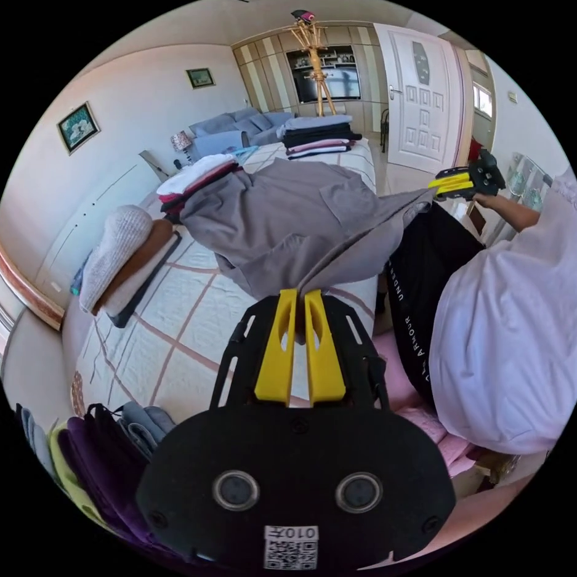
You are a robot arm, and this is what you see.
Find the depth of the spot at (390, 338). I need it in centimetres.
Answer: 42.0
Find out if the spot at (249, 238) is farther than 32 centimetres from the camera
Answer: yes
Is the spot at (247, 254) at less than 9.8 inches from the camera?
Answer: no
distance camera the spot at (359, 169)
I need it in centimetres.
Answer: 57.0
